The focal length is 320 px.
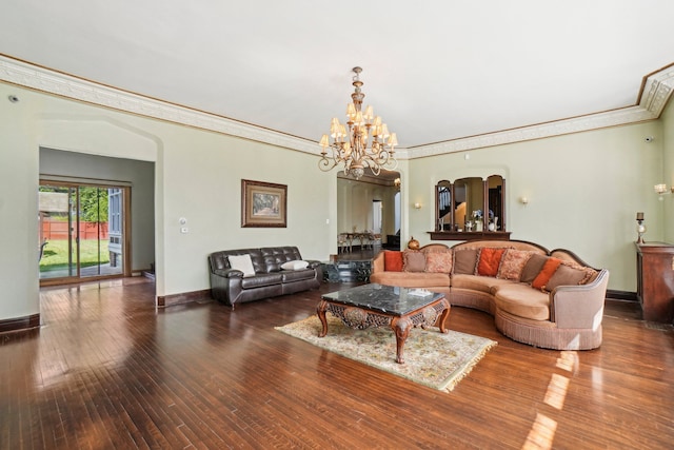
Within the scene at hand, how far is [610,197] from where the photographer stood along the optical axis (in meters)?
5.54

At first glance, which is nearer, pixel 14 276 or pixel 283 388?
pixel 283 388

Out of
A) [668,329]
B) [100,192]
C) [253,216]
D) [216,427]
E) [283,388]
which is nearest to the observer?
[216,427]

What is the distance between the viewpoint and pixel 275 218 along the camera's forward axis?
22.7ft

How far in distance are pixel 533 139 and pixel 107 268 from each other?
34.6 ft

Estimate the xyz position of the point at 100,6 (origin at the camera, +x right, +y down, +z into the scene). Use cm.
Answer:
(-216, -200, 289)

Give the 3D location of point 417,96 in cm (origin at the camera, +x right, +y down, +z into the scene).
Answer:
(124, -198, 487)

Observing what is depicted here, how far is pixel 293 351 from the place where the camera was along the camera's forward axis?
336 cm

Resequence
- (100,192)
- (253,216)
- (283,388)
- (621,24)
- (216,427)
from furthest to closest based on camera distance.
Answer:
(100,192)
(253,216)
(621,24)
(283,388)
(216,427)

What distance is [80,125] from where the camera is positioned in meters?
4.68

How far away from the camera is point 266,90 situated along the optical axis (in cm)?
462

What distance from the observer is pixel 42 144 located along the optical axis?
4.37 meters

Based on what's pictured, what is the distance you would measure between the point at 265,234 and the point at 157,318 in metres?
2.72

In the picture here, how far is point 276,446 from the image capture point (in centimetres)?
191

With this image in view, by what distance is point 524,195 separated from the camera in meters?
6.45

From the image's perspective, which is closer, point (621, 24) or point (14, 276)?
point (621, 24)

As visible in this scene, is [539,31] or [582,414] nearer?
[582,414]

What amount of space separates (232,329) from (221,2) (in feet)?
11.8

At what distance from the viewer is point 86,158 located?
294 inches

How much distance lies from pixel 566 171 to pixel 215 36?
247 inches

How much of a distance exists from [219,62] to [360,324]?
3.52 metres

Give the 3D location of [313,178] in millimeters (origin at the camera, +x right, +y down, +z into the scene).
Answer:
(-582, -1138, 7750)

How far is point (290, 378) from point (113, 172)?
775 cm
